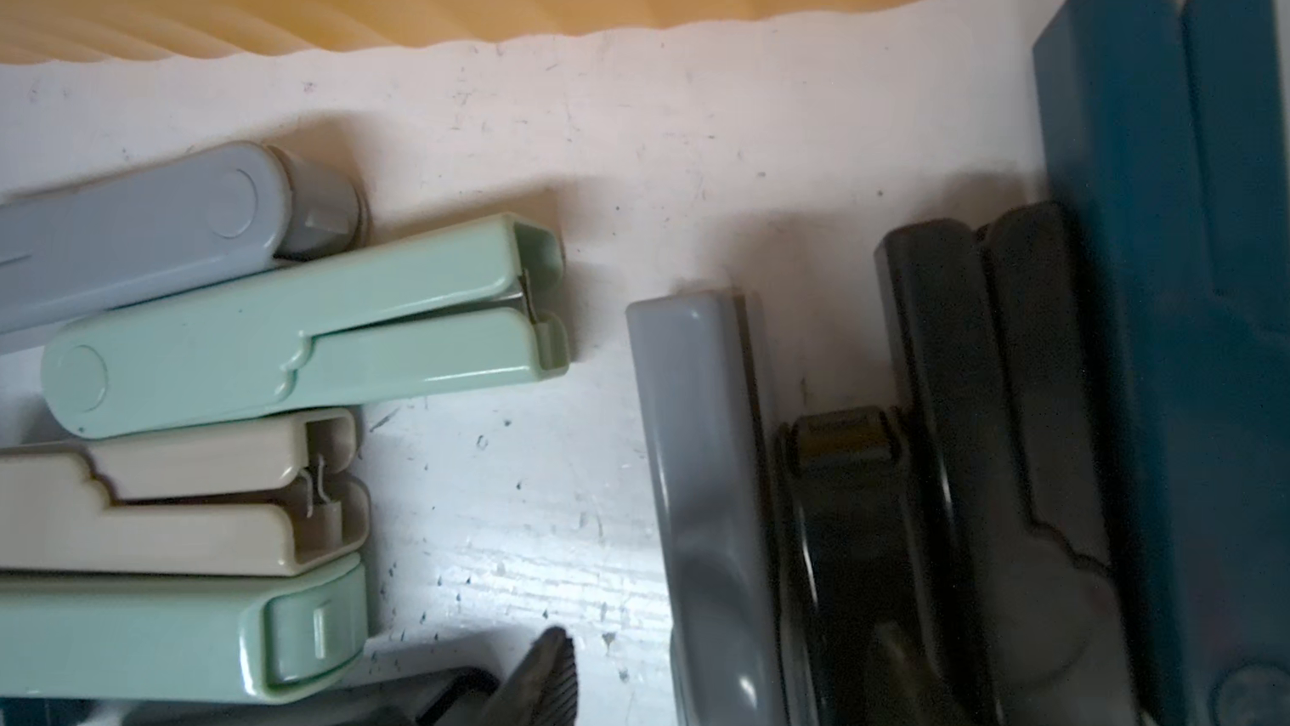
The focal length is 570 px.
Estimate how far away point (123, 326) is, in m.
0.147
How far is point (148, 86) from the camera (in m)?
0.179
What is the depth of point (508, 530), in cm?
15.7
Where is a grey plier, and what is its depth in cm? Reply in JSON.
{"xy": [704, 446], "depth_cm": 11.0}
